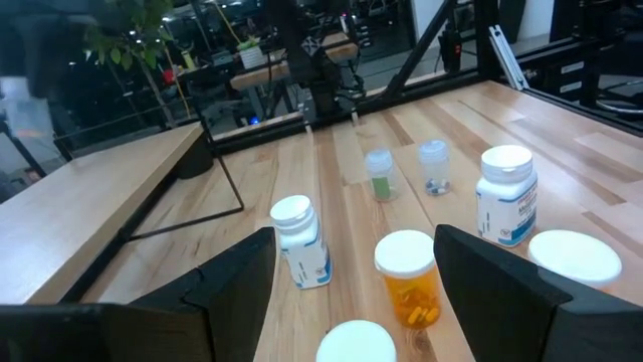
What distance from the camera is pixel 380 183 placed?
40.8 cm

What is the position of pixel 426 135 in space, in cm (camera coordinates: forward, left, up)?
(55.2, -17.3, 8.4)

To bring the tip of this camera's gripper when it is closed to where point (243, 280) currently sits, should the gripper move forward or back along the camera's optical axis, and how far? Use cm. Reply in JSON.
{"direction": "back", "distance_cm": 3.3}

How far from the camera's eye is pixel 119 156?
395 millimetres

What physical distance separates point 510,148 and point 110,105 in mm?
3678

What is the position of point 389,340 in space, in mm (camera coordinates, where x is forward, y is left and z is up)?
(178, -36, -86)

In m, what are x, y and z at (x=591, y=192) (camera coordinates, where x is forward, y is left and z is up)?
(0.327, -0.271, -0.008)

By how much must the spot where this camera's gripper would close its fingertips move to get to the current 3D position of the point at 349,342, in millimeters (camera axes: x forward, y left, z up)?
(74, -4, -70)

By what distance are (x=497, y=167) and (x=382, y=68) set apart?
3.188 m

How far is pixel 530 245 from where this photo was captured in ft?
0.662

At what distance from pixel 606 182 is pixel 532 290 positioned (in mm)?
370

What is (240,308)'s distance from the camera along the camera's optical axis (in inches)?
2.95

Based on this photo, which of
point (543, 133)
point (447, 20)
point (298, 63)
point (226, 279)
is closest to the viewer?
point (226, 279)

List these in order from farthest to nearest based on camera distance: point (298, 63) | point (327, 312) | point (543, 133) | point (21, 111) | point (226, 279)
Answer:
point (298, 63) → point (543, 133) → point (21, 111) → point (327, 312) → point (226, 279)

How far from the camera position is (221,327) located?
6.6cm

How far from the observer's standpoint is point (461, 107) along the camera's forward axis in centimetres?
61.5

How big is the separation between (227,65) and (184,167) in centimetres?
268.4

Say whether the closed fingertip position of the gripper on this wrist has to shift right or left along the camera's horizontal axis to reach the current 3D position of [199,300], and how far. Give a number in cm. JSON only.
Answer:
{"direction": "left", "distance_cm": 3.3}

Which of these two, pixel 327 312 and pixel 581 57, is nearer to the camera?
pixel 327 312

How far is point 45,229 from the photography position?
25.0cm

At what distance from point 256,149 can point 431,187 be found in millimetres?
445

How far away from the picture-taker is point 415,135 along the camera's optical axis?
1.853 ft

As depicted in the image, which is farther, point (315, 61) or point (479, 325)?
point (315, 61)

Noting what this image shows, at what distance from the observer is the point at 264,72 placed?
191.7 cm

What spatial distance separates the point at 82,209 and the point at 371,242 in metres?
0.270

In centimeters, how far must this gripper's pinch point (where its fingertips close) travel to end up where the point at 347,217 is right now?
30.0

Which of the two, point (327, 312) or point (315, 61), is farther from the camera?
point (315, 61)
